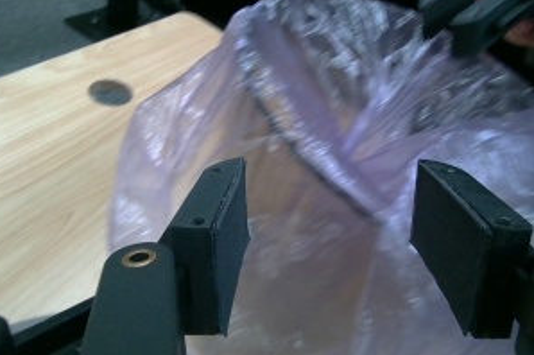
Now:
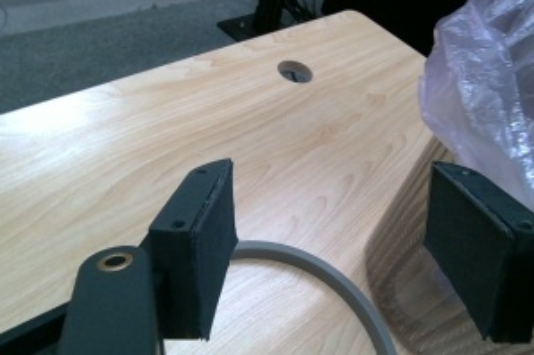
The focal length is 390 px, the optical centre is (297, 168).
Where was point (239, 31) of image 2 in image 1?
[92, 27]
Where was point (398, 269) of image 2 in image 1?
hidden
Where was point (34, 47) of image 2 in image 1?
out of view
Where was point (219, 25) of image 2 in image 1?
[67, 22]
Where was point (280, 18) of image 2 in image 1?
[137, 11]
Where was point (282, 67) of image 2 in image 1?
[96, 87]
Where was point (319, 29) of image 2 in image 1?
[144, 38]
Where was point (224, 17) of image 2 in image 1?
[72, 12]
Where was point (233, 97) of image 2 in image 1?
[27, 134]
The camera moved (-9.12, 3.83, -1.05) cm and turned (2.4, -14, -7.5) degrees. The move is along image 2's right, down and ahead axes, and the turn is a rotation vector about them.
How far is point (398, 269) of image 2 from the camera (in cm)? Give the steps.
Match in image 1: hidden, so can't triangulate
Estimated depth ~ 30.1 cm
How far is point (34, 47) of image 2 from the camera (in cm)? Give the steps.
Match in image 1: out of view, so can't triangulate
Estimated depth ~ 136.3 cm
